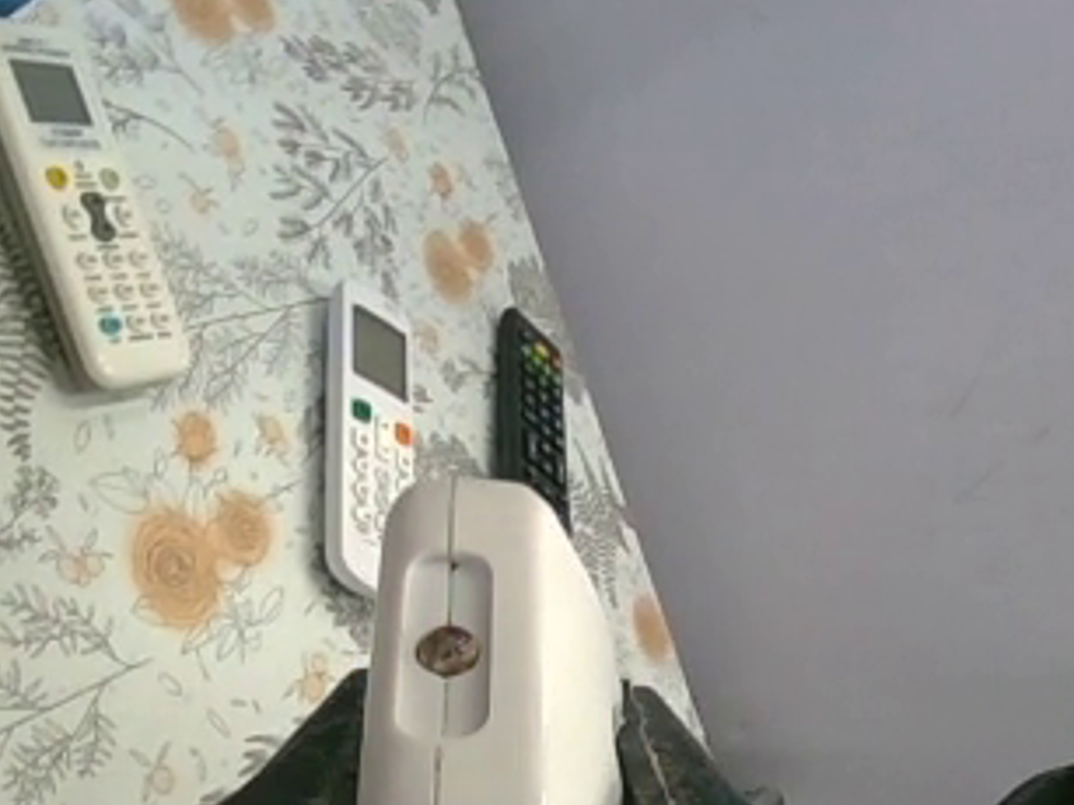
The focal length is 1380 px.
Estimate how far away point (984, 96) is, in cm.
72.6
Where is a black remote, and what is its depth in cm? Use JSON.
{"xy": [526, 432], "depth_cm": 70.2}
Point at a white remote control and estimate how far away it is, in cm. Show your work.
Location: (43, 110)
Opposite edges: (9, 22), (141, 387)
Span in the image = sqrt((141 - 9)^2 + (387 - 22)^2) = 388 px
Physical span: about 13.2 cm
Distance from the camera = focal length * physical span / span in the image = 1380 * 13.2 / 388 = 46.9 cm
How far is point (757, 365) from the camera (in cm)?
81.3
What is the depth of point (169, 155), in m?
0.552
